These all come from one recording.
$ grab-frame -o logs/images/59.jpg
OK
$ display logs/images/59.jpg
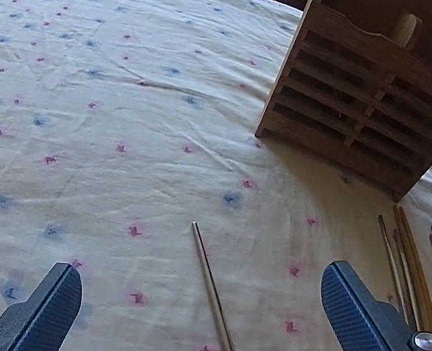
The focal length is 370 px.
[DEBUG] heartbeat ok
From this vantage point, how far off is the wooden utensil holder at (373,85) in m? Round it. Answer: Somewhere near 0.24 m.
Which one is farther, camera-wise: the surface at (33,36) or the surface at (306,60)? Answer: The surface at (33,36) is farther.
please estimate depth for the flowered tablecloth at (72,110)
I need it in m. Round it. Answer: Roughly 0.25 m.
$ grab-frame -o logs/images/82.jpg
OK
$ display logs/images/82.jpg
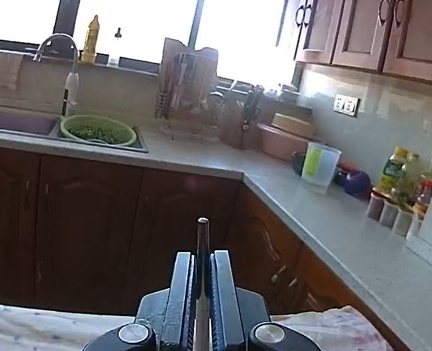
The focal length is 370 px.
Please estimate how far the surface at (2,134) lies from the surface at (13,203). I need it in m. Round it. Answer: approx 0.24 m
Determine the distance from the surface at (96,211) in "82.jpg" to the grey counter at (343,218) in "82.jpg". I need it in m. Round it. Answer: Roughly 0.82 m in a straight line.
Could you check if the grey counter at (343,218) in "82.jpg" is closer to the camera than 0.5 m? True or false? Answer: false
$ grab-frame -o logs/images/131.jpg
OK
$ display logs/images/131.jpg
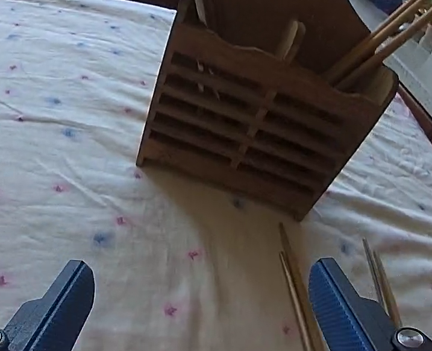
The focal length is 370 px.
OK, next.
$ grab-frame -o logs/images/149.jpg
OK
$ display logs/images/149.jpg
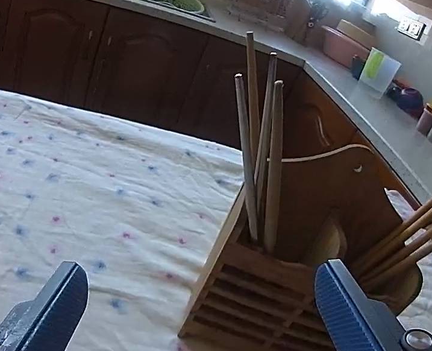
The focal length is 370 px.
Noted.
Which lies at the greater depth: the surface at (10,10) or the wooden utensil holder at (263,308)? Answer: The surface at (10,10) sits farther back.
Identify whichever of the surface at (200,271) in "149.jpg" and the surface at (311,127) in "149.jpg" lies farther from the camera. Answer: It would be the surface at (311,127) in "149.jpg".
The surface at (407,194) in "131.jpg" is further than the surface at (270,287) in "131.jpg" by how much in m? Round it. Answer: The surface at (407,194) in "131.jpg" sits 0.15 m further back.
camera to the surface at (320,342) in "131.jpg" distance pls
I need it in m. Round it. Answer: I'd estimate 0.22 m.
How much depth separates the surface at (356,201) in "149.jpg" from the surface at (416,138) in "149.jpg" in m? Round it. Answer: Around 0.74 m, I think.
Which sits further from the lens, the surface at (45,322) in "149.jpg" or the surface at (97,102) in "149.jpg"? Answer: It would be the surface at (97,102) in "149.jpg".
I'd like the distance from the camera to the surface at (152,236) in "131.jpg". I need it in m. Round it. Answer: 0.23 m or so.
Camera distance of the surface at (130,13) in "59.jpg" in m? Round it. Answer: Its depth is about 0.37 m.
